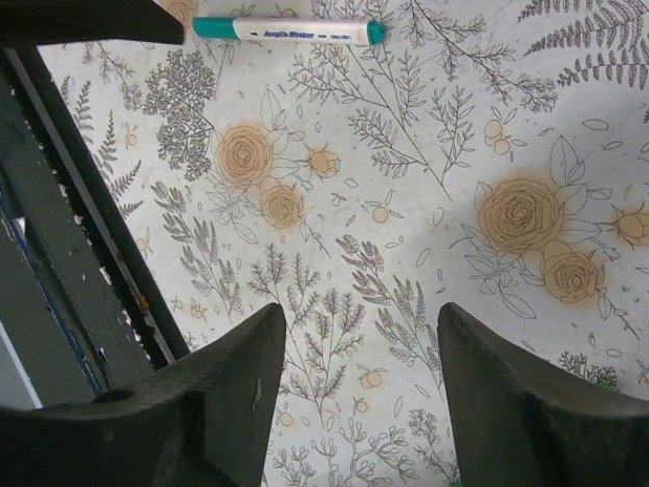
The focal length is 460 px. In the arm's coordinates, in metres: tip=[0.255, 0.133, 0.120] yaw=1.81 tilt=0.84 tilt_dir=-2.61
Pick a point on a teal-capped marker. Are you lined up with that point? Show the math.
Teal-capped marker: pixel (353, 32)
Going straight down, the gripper lands at: (426, 273)
Error right in the image ~ -0.040 m
Error up in the image ~ 0.135 m
Image right, in the arm's axes = (cos(yaw), sin(yaw)) = (cos(1.81), sin(1.81)) = (-0.237, 0.972)
Image up, in the arm's axes = (-sin(yaw), cos(yaw)) = (-0.972, -0.237)
Move = error right * image right + error up * image up = -0.040 * (-0.237, 0.972) + 0.135 * (-0.972, -0.237) = (-0.122, -0.071) m
New position = tip + move = (0.255, 0.133) + (-0.122, -0.071) = (0.133, 0.062) m
Length of the move = sqrt((-0.122)**2 + (-0.071)**2) = 0.141 m
Lined up (within 0.02 m)? 0.141 >= 0.02, so no
